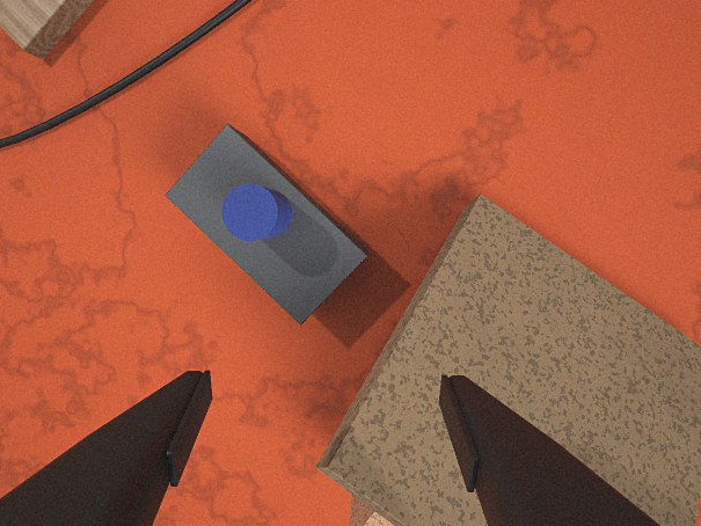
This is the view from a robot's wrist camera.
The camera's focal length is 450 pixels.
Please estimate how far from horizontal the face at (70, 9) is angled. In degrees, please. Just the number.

90

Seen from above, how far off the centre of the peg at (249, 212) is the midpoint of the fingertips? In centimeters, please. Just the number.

6.1

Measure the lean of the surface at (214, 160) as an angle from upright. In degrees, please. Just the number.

90

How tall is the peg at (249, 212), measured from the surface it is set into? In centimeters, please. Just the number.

3.2

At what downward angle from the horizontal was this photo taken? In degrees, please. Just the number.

84

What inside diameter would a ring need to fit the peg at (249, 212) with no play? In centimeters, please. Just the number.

2.3

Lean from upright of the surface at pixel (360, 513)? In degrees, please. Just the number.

0

